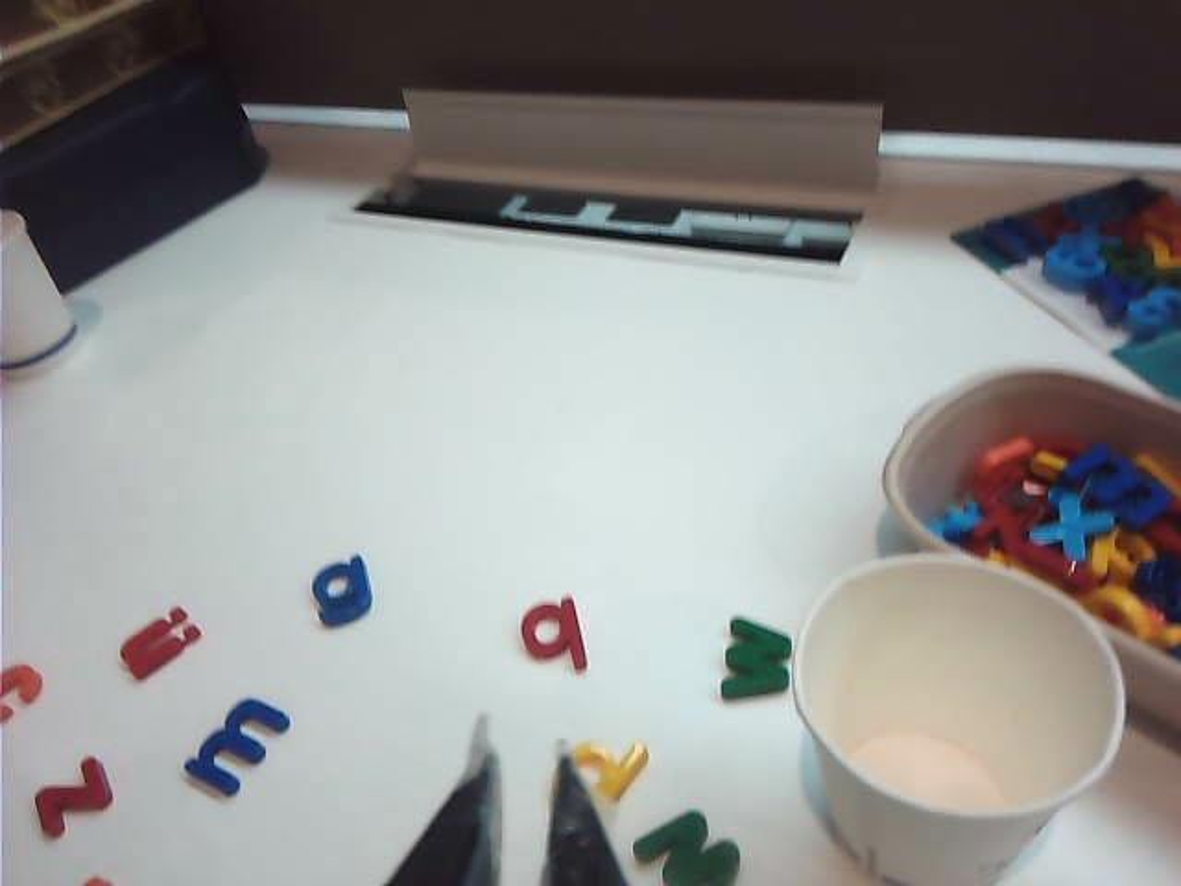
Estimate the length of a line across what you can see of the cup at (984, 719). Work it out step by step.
Real size ~ 7.2 cm
Endpoints: (801, 719), (1124, 719)
Size in the image = 1124 - 801 = 323 px
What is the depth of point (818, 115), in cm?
53.6
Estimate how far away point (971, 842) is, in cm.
19.6
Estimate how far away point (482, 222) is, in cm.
60.1
